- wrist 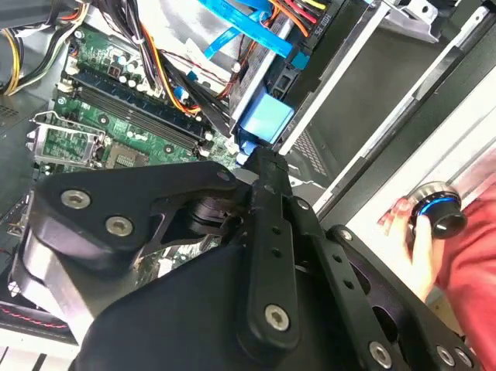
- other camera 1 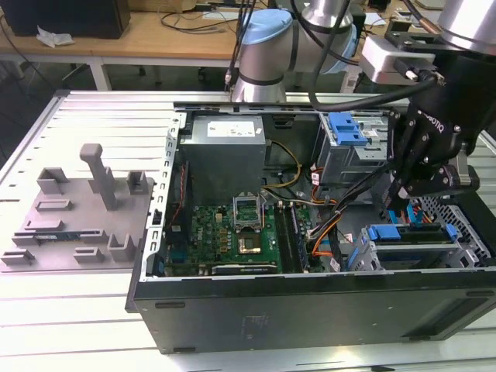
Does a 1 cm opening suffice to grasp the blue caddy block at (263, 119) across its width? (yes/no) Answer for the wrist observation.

no

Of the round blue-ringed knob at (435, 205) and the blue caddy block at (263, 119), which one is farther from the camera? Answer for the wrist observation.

the round blue-ringed knob

